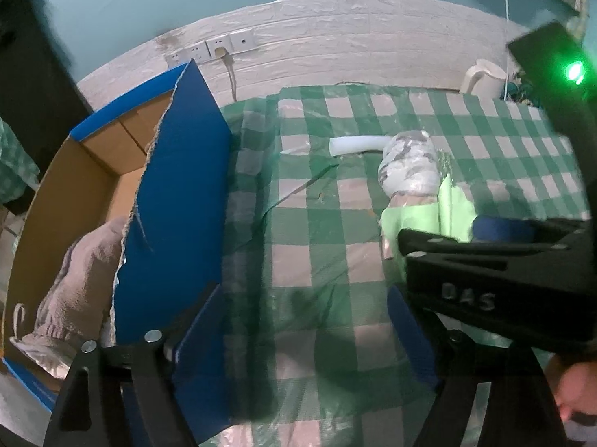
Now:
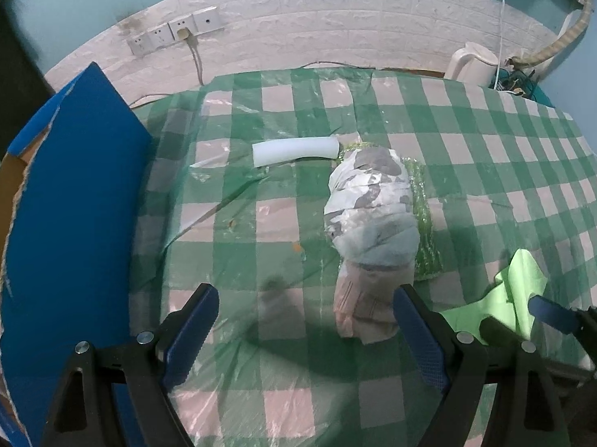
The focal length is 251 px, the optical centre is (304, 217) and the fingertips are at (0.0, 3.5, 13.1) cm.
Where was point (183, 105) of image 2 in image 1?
[256, 109]
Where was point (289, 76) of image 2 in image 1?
[346, 91]
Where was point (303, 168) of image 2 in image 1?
[368, 158]
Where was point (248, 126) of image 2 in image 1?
[320, 126]
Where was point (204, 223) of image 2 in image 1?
[298, 194]
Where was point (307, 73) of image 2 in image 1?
[360, 88]
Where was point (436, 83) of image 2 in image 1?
[457, 96]
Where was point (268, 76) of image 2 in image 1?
[329, 89]
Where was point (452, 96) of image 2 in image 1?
[470, 107]
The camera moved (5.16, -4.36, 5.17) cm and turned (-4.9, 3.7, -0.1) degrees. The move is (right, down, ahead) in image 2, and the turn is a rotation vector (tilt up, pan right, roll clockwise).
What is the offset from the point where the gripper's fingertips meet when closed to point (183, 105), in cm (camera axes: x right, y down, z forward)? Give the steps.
In image 1: (256, 109)
Lens distortion: too large to triangulate
Depth ≈ 23.1 cm
Right of the camera ≈ -13.3 cm
Down from the camera ≈ -12.3 cm
From the fingertips = (right, down, depth) - fingertips = (-13.3, -12.3, 23.1) - (0.0, 3.5, 13.1) = (-13.3, -15.8, 10.0) cm
Would closing now pinch that exact spot? no
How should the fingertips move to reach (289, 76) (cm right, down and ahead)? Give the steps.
In image 1: (346, 91)
Lens distortion: too large to triangulate
Depth ≈ 23.0 cm
Right of the camera ≈ -1.5 cm
Down from the camera ≈ -14.6 cm
From the fingertips = (right, down, depth) - fingertips = (-1.5, -14.6, 23.0) - (0.0, 3.5, 13.1) = (-1.5, -18.1, 9.9) cm
Would closing now pinch that exact spot? no
